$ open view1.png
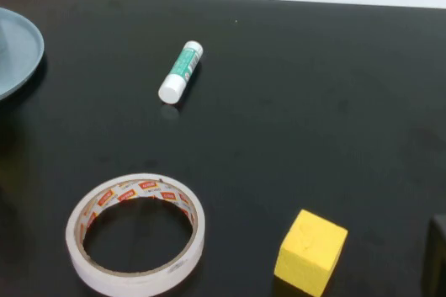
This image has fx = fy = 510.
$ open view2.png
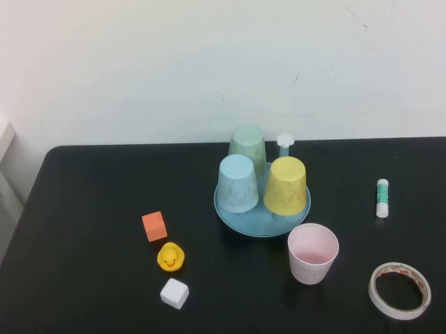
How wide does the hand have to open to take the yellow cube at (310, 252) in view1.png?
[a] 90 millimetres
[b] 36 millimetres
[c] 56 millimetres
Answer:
[b]
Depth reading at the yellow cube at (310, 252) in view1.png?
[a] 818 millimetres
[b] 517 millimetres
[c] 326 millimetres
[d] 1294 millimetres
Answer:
[c]
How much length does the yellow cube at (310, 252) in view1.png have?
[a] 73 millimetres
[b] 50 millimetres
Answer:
[b]
